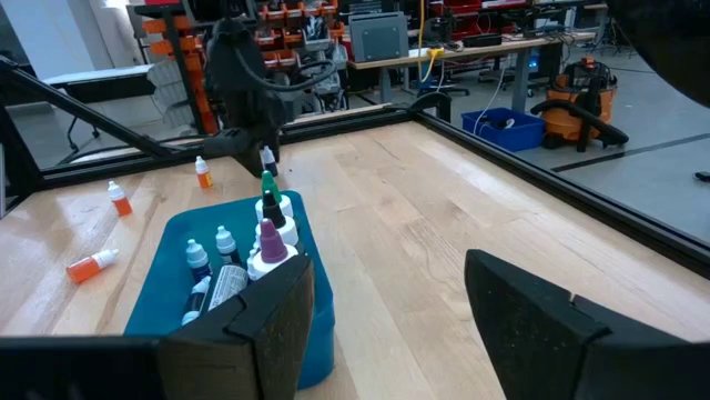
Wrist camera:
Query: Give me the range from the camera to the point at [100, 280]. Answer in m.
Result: 0.375m
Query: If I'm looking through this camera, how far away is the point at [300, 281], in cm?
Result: 8.3cm
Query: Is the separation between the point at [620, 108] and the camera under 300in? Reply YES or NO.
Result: YES
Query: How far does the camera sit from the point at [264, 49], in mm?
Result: 2105mm
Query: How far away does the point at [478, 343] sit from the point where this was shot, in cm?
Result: 26.4cm
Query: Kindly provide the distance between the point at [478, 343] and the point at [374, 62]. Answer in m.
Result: 2.168m
